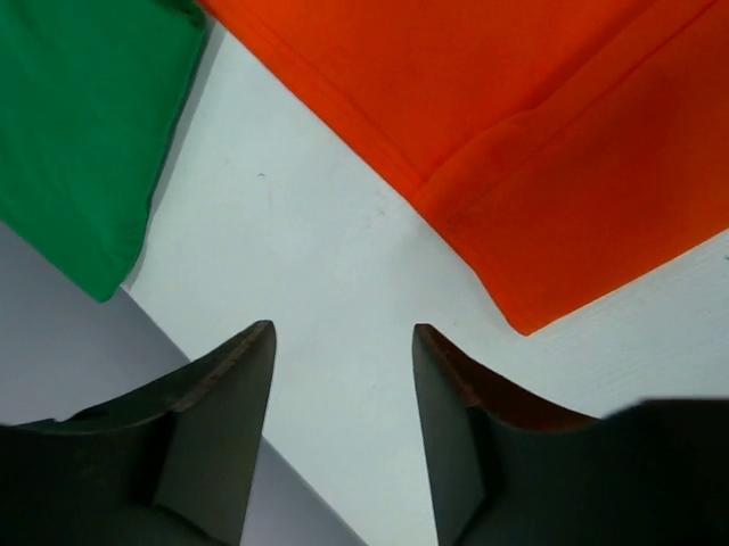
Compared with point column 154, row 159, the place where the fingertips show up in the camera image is lower.
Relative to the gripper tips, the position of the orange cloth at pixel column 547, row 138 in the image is higher.
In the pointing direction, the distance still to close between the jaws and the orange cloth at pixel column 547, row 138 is 10.0 centimeters.
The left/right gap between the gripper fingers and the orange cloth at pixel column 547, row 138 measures 9.2 centimeters right.
